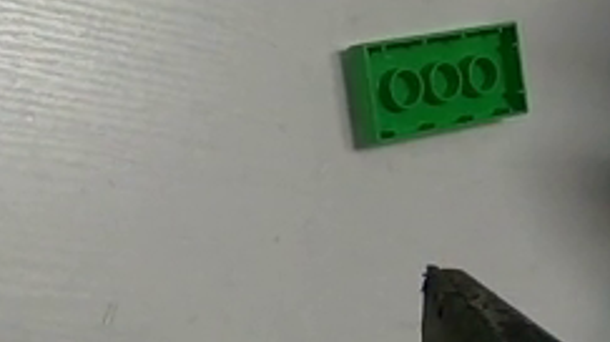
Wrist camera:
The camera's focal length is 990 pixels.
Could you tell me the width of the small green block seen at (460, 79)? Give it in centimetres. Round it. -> 3
